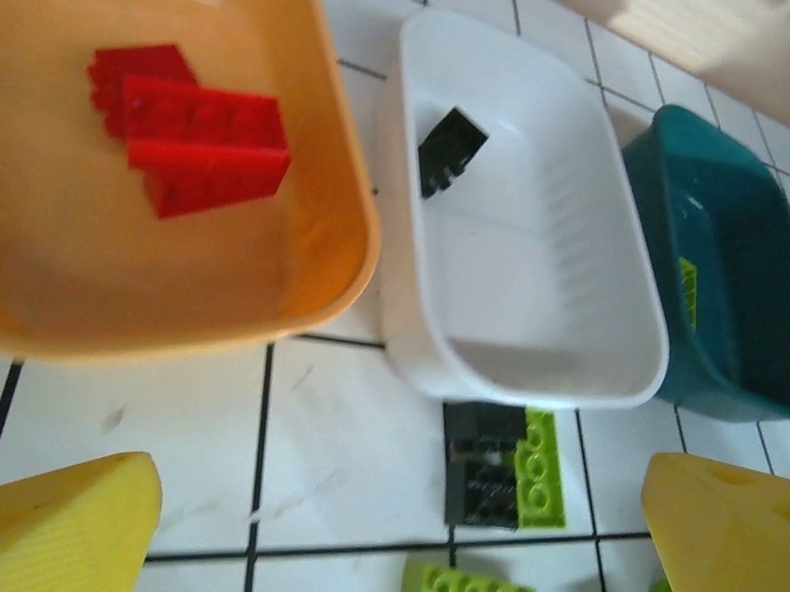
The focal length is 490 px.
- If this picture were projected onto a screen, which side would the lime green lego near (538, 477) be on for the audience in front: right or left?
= right
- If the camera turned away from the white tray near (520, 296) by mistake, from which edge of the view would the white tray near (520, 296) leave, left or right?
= right
